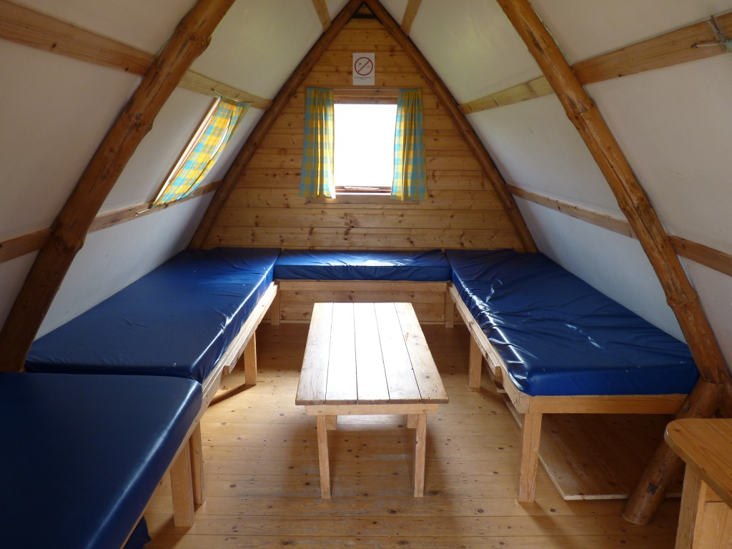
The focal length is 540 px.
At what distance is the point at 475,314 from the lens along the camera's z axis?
3.23 metres

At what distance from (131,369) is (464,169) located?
3147 mm

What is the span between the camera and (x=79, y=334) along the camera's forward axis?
253cm

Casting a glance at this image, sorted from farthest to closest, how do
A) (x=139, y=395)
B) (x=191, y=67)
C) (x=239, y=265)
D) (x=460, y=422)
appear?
(x=239, y=265), (x=460, y=422), (x=191, y=67), (x=139, y=395)

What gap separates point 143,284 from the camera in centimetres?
340

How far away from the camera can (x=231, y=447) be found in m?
2.78

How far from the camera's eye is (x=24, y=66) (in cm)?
145

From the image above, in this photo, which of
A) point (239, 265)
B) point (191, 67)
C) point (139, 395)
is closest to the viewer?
point (139, 395)

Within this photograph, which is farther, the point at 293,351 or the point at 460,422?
the point at 293,351

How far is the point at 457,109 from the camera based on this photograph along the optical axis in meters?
4.24

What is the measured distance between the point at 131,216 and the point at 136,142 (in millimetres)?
825

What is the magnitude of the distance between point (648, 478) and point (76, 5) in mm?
2628

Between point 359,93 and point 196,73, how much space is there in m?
2.11

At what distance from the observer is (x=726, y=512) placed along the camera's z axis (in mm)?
1567

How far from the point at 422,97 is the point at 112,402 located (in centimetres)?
338

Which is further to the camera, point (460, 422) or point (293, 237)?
point (293, 237)

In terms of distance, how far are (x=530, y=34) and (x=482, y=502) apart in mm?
1991

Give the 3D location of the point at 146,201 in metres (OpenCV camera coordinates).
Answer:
(-1.23, -0.41, 3.01)

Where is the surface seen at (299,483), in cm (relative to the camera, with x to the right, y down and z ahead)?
(-31, 97, 249)

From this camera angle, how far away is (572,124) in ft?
7.81

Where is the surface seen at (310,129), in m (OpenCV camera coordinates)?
(-0.45, -1.17, 4.36)

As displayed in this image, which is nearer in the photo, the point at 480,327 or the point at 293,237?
the point at 480,327

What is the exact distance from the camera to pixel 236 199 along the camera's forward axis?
4508 mm
